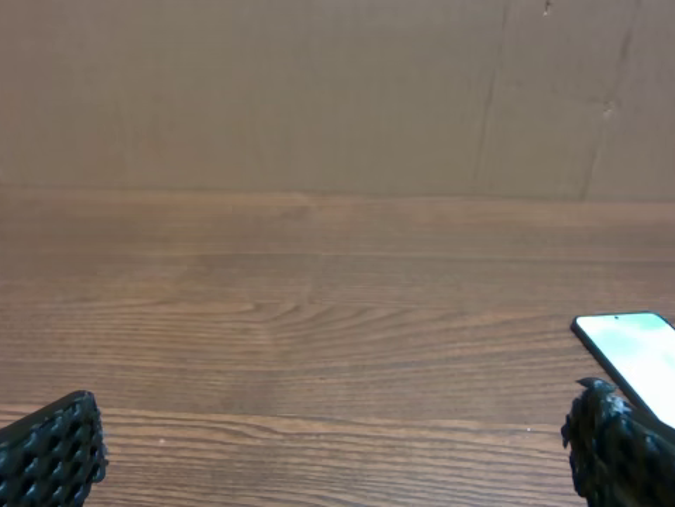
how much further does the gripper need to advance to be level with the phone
Roughly 17.5 cm
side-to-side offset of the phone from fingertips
Right: 24.2 cm
